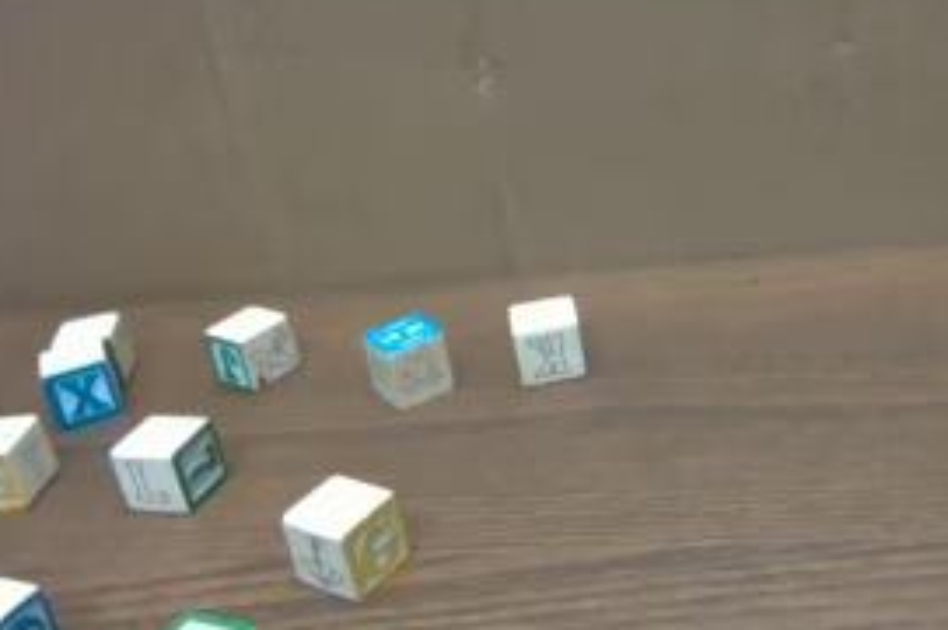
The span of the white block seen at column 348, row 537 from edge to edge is 4.6 centimeters.
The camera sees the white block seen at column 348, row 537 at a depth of 39.4 centimeters.
